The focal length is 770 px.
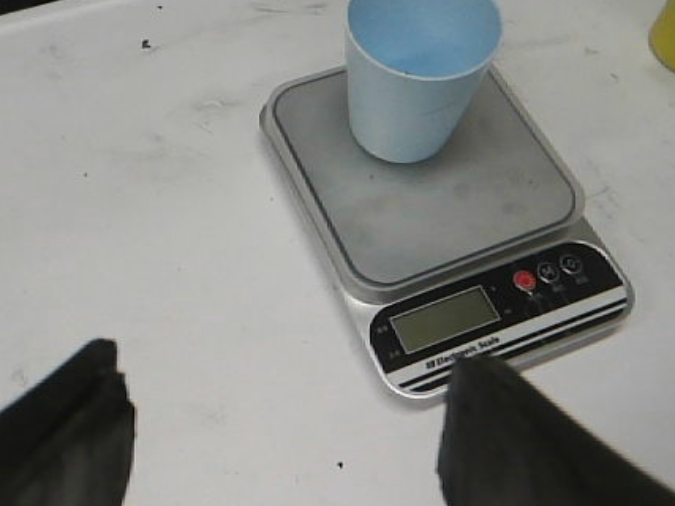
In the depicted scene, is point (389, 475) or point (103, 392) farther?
point (389, 475)

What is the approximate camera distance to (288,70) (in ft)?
1.663

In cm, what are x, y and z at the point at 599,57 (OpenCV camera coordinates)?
(17.8, -13.3, 53.5)

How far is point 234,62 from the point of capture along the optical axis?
1.664 ft

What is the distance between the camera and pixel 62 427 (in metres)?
0.091

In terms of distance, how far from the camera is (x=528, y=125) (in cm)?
45.2

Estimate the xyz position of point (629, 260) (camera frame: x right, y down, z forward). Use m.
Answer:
(0.168, 0.004, 0.456)

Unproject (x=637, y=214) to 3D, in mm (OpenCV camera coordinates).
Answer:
(179, -23, 472)

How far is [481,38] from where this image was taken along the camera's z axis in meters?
0.383

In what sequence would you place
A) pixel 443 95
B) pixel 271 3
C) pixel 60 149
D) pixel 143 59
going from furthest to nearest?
1. pixel 271 3
2. pixel 143 59
3. pixel 60 149
4. pixel 443 95

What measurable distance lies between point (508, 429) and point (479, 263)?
31.9cm

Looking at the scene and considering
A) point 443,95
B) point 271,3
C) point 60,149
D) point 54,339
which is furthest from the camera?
point 271,3

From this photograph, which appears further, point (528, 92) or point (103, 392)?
point (528, 92)

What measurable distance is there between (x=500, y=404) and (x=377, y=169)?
0.331m

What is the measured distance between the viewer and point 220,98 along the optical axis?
0.491 m

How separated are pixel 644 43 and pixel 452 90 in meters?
0.251

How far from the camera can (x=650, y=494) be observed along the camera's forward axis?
0.081m

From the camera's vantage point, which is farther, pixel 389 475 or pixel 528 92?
pixel 528 92

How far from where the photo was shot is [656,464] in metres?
0.397

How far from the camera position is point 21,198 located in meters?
0.443

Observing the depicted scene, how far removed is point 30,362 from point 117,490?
0.309 m

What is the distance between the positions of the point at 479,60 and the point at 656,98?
200 millimetres

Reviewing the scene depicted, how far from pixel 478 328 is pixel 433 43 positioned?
0.499 feet
